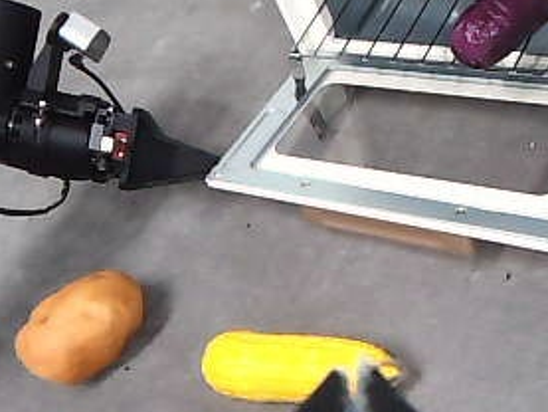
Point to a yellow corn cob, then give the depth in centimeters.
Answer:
[293, 365], 54.9 centimeters

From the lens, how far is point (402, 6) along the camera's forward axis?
750 mm

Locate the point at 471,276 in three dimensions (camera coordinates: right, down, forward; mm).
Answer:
(132, 47, 586)

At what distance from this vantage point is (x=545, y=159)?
624 millimetres

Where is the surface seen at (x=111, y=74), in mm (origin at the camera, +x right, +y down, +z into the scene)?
(-157, -128, 890)

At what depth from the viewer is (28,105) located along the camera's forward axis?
0.652 meters

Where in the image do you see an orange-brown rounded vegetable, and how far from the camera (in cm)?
(82, 323), 62.4 cm

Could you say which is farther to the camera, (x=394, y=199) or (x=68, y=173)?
(x=68, y=173)

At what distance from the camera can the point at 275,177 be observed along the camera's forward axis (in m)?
0.653

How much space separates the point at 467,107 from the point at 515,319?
20.0cm

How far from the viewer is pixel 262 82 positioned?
31.47 inches

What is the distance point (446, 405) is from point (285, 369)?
101 millimetres

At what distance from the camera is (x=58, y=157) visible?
2.166 feet

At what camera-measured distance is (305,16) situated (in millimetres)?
713

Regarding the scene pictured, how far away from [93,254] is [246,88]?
19.9 centimetres

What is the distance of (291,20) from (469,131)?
0.171 metres

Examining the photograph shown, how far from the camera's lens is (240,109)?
30.96 inches

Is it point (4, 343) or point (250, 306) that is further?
point (4, 343)

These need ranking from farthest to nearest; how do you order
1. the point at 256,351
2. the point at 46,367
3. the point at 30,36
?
1. the point at 30,36
2. the point at 46,367
3. the point at 256,351
